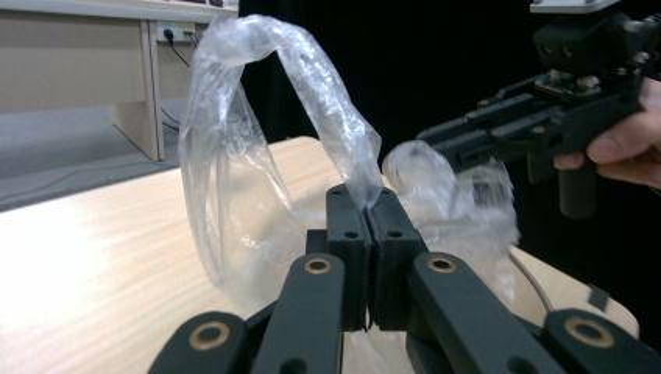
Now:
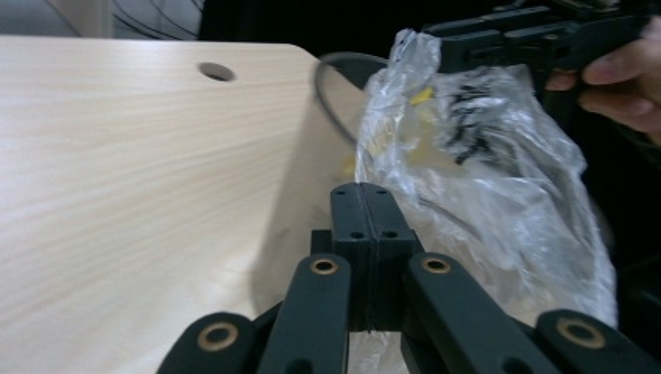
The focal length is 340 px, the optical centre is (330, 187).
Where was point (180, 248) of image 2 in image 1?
out of view
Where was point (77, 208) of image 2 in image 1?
[104, 354]
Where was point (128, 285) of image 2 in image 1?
out of view
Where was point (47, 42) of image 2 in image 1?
[93, 195]
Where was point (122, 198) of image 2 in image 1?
[143, 337]
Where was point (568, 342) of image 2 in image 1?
on the gripper
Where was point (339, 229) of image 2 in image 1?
on the gripper
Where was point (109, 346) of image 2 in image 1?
out of view
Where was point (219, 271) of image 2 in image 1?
out of view
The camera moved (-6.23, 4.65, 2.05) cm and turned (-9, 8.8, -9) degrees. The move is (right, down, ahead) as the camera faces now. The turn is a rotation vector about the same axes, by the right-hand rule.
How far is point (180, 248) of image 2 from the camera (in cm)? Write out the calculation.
Same point in image 1: out of view, so can't triangulate
Estimated depth ≈ 24.4 cm
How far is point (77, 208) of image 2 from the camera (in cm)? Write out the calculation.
Same point in image 1: (104, 354)
Lens distortion: small
Corrected for the turn = (104, 354) rotated by (9, -8.8, 9) degrees = (14, 266)
Disparity in x = 14 - 77 = -63 px
Pixels from centre = 14 - 330 = -316 px
Depth = (focal length · move right - pixels from centre · move ahead) / disparity = (340 · (-6.23) - (-316) · 2.05) / (-63) = (-2118.2 - (-647.8)) / (-63) = -1470.4 / (-63) = 23.3 cm
